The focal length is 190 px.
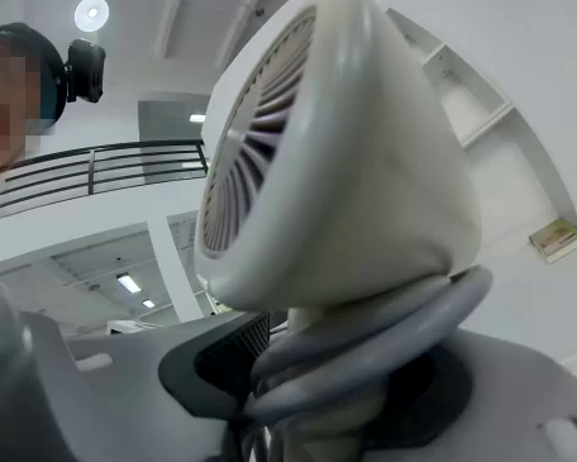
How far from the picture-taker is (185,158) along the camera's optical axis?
8.701 ft

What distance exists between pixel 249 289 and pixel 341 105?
0.054m

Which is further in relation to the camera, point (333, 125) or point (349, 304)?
point (349, 304)

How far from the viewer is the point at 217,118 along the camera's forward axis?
2.238 m

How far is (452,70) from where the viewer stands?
1.519 ft

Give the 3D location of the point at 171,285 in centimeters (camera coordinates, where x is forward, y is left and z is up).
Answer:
(171.7, 113.0, -52.8)

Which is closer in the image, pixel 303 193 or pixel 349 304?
pixel 303 193

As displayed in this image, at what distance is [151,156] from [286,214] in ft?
10.709

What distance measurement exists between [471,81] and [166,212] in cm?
260.2

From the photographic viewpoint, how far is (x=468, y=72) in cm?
35.8

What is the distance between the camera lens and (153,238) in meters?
1.804

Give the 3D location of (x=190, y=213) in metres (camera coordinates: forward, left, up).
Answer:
(2.174, 1.162, 0.195)

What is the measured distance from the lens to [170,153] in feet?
8.347

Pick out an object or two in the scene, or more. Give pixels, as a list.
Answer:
- cord-wrapped handle (322, 403)

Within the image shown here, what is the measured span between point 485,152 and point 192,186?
8.784 ft

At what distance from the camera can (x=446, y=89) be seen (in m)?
0.537

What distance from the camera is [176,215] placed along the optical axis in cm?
206.2
